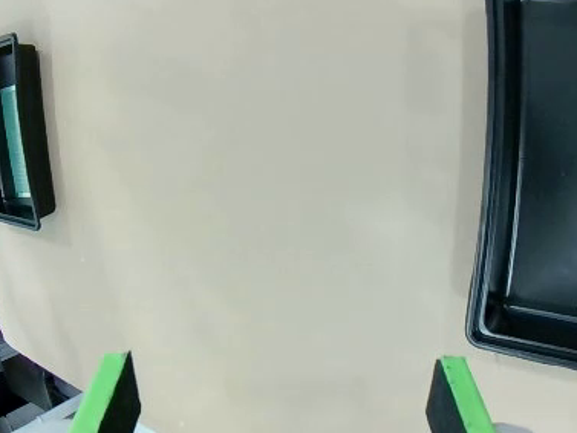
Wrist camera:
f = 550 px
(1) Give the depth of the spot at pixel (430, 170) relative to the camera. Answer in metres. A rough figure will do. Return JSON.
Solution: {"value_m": 0.29}
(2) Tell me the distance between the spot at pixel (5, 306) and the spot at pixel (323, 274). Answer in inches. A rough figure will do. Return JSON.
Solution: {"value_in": 20}
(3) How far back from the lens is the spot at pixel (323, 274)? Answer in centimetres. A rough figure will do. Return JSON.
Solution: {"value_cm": 35}
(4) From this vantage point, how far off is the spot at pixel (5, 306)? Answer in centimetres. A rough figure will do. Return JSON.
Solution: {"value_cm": 65}
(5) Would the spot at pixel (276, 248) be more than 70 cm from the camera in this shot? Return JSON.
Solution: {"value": false}
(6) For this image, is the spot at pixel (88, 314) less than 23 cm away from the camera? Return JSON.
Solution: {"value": false}
